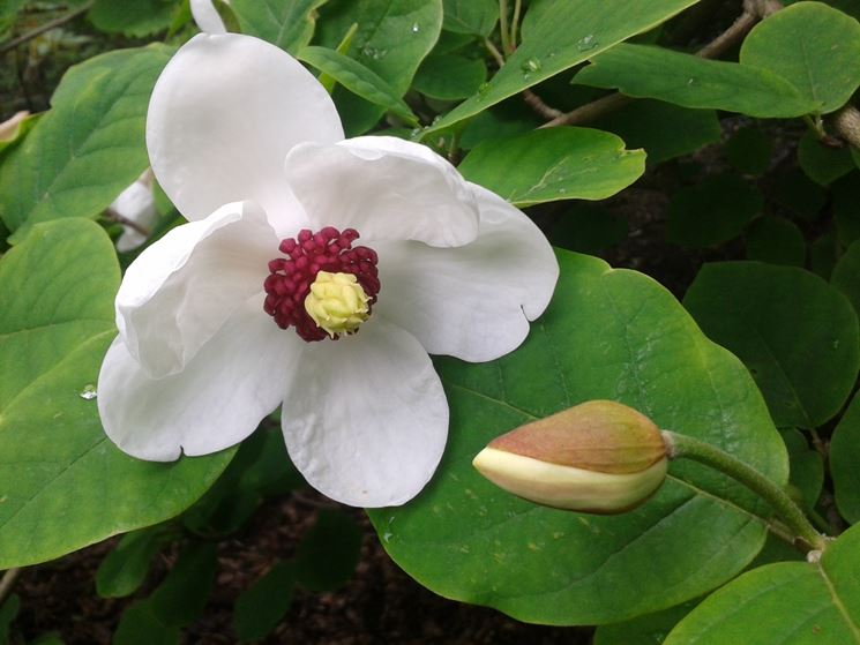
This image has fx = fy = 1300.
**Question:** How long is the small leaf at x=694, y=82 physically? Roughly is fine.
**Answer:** 0.06 metres.

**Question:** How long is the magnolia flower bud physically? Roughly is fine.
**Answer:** 0.03 metres.

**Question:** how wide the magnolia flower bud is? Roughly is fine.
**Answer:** 0.02 metres.

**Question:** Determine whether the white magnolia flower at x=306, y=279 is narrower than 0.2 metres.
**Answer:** Yes.

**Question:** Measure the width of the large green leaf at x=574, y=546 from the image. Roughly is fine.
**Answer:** 0.07 metres.

